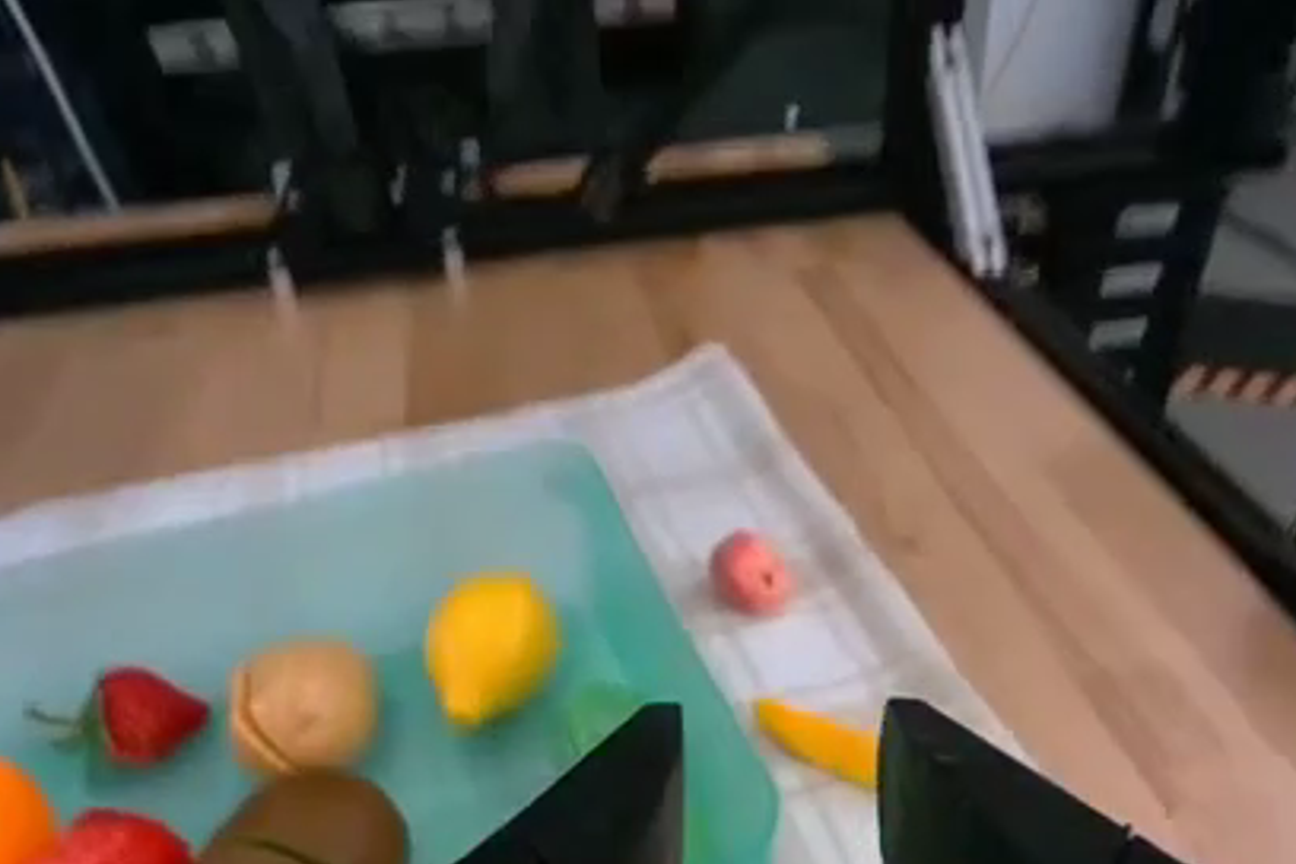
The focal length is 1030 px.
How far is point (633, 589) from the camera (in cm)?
32.1
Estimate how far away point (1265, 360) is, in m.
2.200
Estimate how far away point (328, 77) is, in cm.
34.4
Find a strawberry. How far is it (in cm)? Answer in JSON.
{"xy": [144, 713], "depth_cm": 32.5}
